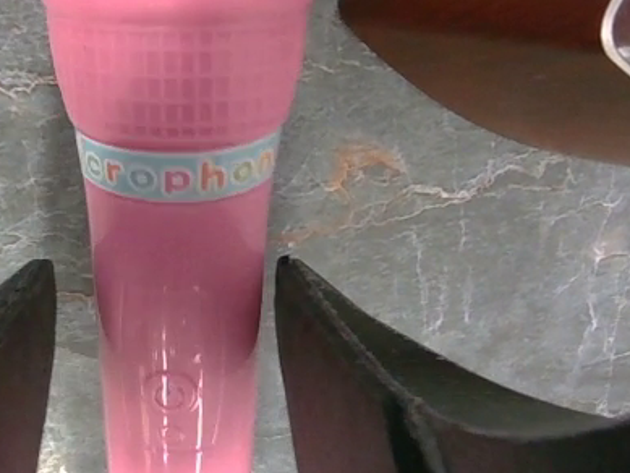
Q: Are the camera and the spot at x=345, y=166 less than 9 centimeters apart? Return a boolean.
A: False
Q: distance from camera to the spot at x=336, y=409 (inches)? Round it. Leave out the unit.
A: 4
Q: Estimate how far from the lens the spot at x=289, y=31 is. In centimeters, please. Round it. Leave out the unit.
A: 11
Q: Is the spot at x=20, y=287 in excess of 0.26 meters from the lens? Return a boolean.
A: False
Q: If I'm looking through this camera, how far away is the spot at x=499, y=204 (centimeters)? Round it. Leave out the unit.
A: 19
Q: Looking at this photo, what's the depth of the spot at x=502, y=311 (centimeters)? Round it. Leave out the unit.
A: 21
